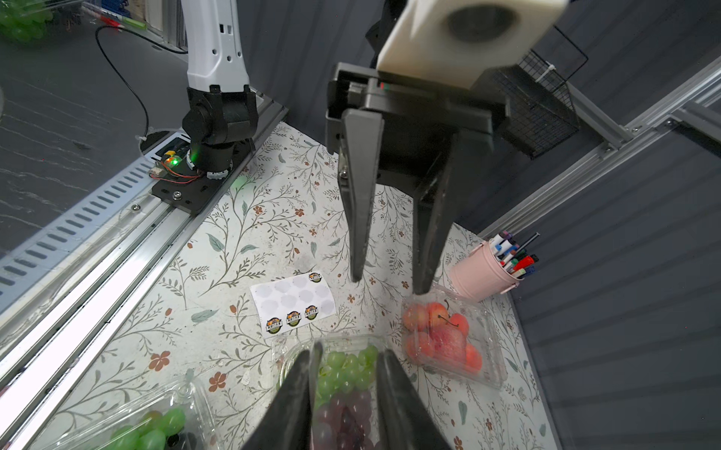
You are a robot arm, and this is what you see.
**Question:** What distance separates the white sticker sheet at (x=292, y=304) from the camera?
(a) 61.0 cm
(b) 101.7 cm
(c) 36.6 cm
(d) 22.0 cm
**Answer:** c

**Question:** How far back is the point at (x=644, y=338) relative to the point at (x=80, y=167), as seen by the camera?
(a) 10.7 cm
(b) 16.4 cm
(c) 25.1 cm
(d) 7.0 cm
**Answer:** a

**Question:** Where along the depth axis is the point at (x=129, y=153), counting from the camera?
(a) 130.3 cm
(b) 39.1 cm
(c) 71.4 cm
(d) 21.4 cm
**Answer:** b

